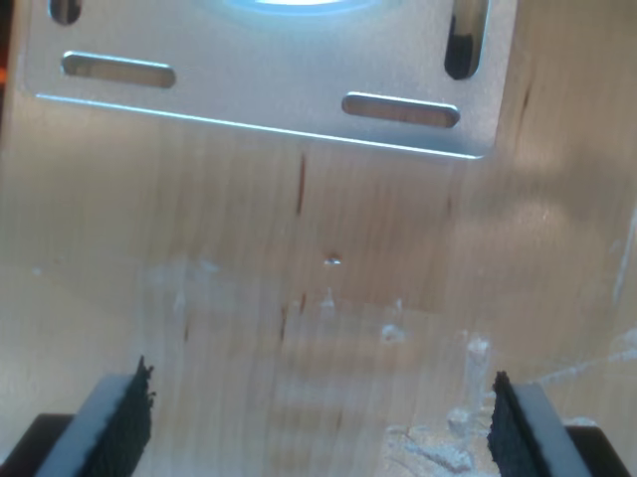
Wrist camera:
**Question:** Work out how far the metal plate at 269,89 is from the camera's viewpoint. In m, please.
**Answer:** 0.163 m

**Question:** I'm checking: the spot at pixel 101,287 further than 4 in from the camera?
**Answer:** Yep

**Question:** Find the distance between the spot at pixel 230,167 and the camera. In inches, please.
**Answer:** 6.7 in

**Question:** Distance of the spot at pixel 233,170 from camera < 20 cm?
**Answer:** Yep

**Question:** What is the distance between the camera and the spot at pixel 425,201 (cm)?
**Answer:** 17.0 cm

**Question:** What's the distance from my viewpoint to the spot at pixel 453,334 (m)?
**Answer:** 0.174 m

